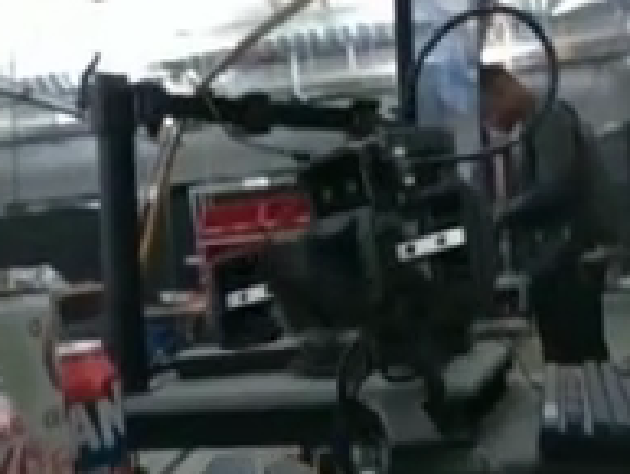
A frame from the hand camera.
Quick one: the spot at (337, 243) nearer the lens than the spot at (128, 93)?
yes
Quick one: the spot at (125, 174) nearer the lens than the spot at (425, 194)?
no
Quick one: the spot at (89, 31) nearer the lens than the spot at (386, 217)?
no
